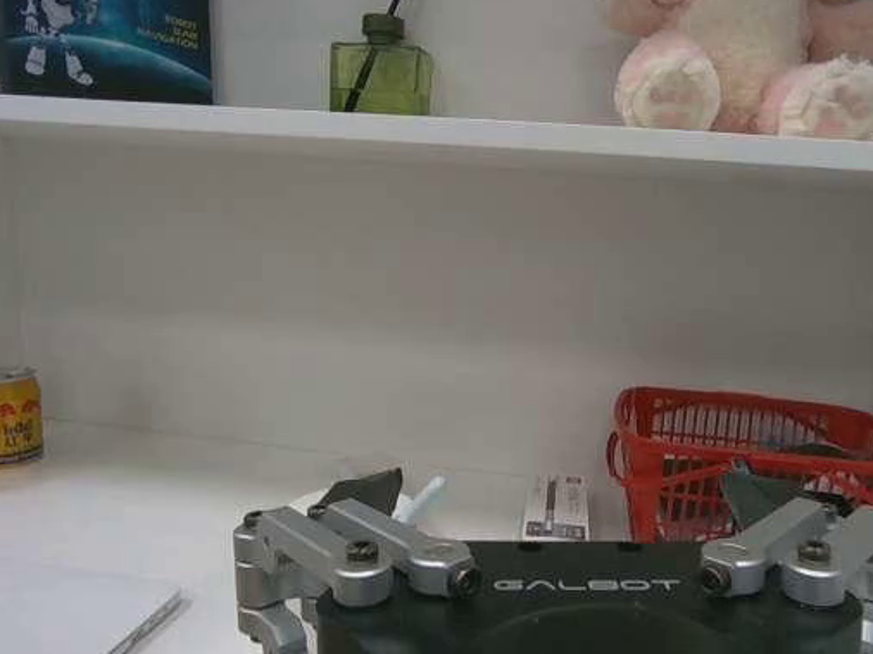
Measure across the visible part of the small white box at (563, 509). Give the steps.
True span: about 5.6 cm
Opposite edges: (525, 509), (587, 509)
Span in the image = 587 - 525 = 62 px
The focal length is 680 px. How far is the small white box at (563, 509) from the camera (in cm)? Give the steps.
Distance from the camera = focal length * true span / span in the image = 680 * 5.6 / 62 = 61.4 cm
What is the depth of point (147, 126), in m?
0.483
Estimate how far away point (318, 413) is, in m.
0.758
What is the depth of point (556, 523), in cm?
58.2
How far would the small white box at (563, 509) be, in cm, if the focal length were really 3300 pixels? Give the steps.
Distance from the camera = focal length * true span / span in the image = 3300 * 5.6 / 62 = 298.1 cm
